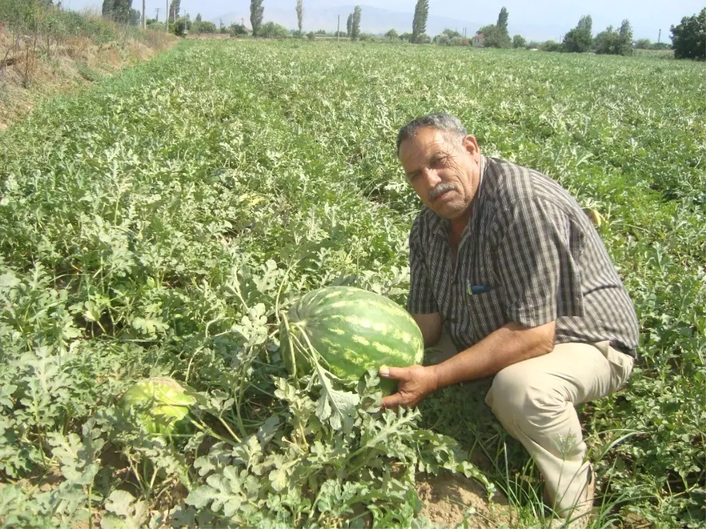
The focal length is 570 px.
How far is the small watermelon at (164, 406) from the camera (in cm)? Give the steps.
Endpoints: (146, 430), (191, 389)
Actual size ≈ 30.6 cm
Size in pixels = √((191 - 146)² + (430 - 389)²) = 61 px
Depth = focal length · actual size / size in pixels = 570 · 30.6 / 61 = 285.9 cm
